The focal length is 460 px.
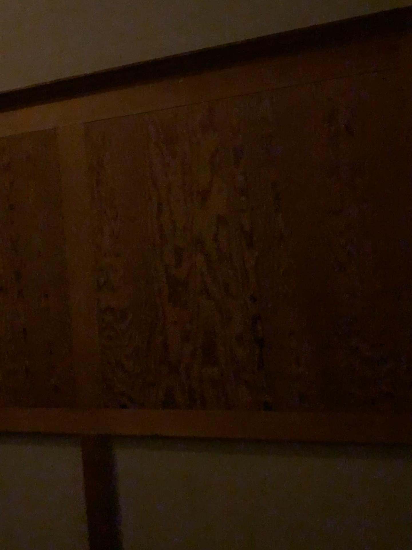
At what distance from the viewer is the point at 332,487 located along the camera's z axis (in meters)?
1.58

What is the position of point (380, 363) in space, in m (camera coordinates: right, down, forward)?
(0.57, 0.31, 1.50)

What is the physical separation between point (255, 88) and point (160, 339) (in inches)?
37.8

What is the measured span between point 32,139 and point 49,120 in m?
0.11

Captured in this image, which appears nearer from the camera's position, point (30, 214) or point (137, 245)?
point (137, 245)

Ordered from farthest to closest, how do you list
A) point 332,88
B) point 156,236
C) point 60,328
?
point 60,328, point 156,236, point 332,88

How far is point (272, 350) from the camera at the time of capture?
1.59 metres

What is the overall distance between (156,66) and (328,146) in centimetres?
70

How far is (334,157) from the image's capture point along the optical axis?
1.52 meters

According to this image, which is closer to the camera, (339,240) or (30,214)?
(339,240)

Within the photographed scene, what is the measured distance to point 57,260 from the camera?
1.82 metres

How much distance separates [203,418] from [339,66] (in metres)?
1.30

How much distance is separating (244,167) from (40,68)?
0.96 meters

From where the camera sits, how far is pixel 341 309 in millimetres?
1526

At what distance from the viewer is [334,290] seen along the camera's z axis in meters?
1.53

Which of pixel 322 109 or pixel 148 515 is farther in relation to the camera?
pixel 148 515

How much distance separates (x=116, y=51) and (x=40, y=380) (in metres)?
1.33

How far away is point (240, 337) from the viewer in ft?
5.33

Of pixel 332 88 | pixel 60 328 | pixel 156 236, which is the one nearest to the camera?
pixel 332 88

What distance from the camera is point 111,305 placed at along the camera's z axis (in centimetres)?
176

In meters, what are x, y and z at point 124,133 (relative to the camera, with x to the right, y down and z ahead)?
(-0.31, -0.51, 1.74)

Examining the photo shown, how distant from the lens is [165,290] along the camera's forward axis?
1.70 meters

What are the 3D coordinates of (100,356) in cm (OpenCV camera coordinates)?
(-40, 34, 178)
